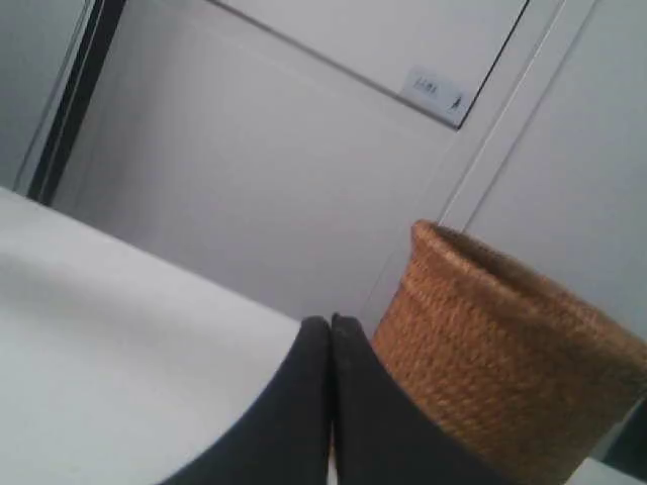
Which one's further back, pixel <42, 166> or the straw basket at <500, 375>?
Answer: pixel <42, 166>
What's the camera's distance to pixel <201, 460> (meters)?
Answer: 0.065
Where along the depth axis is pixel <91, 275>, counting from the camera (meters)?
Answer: 0.641
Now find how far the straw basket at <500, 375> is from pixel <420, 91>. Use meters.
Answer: 0.667
